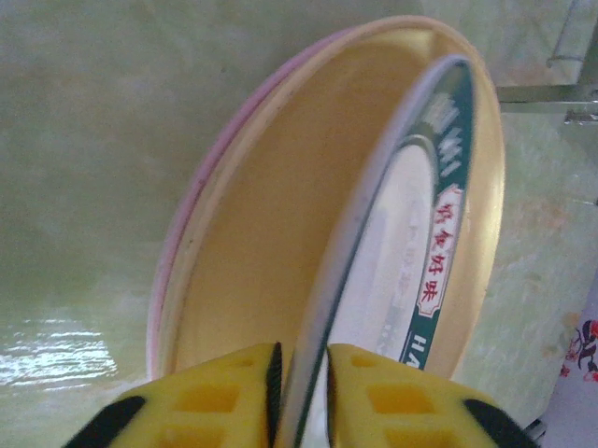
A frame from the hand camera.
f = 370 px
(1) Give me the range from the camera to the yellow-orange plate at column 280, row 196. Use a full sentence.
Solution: The estimated depth of the yellow-orange plate at column 280, row 196 from the camera is 13.3cm.
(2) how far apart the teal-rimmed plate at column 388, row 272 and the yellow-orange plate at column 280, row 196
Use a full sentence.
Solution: Between the teal-rimmed plate at column 388, row 272 and the yellow-orange plate at column 280, row 196, the distance is 7.5cm.
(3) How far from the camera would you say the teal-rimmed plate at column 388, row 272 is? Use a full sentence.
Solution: The teal-rimmed plate at column 388, row 272 appears at a camera distance of 17.8cm.
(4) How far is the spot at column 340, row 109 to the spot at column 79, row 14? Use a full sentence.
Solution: The estimated distance from the spot at column 79, row 14 to the spot at column 340, row 109 is 8.4cm.
